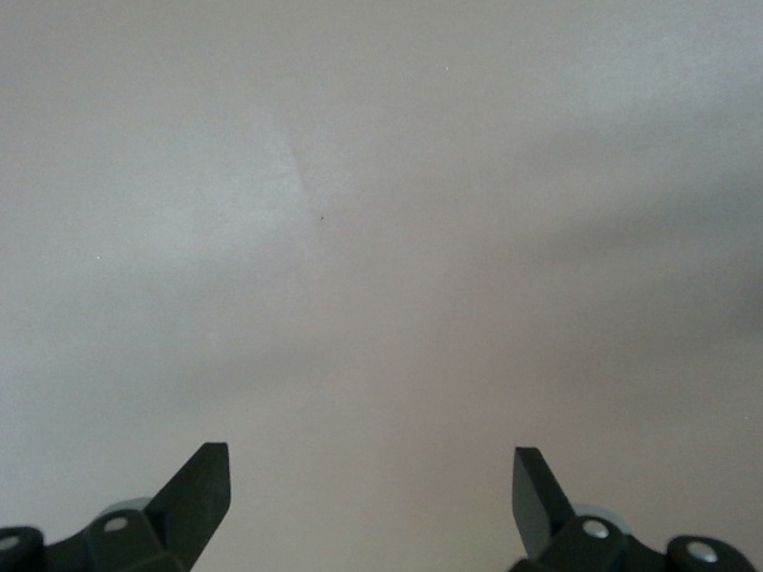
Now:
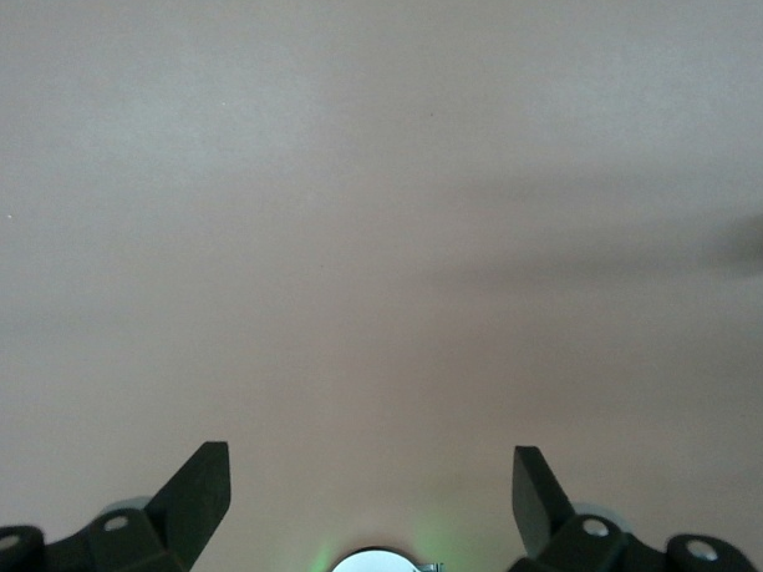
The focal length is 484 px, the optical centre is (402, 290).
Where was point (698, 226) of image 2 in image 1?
[721, 279]
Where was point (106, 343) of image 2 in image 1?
[55, 519]
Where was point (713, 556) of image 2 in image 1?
on the gripper
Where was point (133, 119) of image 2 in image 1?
[19, 292]
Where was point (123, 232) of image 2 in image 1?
[41, 406]
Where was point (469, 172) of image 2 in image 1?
[385, 274]
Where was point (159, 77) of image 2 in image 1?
[31, 245]
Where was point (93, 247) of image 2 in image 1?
[18, 426]
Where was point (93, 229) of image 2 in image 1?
[13, 409]
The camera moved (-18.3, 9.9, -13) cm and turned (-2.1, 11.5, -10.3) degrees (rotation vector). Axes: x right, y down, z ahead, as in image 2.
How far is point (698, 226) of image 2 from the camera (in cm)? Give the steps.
Match in image 1: (721, 279)
Lens distortion: small
With the camera's turn undone = (721, 279) rotated by (2.1, -11.5, 10.3) degrees = (595, 307)
Parallax in x = 595 - 698 = -103 px
Pixels from centre = 595 - 402 = 193 px
Depth = (focal length * move right - pixels from centre * move ahead) / parallax = (484 * (-18.3) - 193 * (-13)) / (-103) = (-8857.2 - (-2509)) / (-103) = -6348.2 / (-103) = 61.6 cm
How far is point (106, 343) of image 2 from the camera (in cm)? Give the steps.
Match in image 1: (55, 519)
Lens distortion: small
With the camera's turn undone = (55, 519) rotated by (2.1, -11.5, 10.3) degrees = (-156, 454)
Parallax in x = -156 - 106 = -262 px
Pixels from centre = -156 - 402 = -558 px
Depth = (focal length * move right - pixels from centre * move ahead) / parallax = (484 * (-18.3) - (-558) * (-13)) / (-262) = (-8857.2 - 7254) / (-262) = -16111.2 / (-262) = 61.5 cm
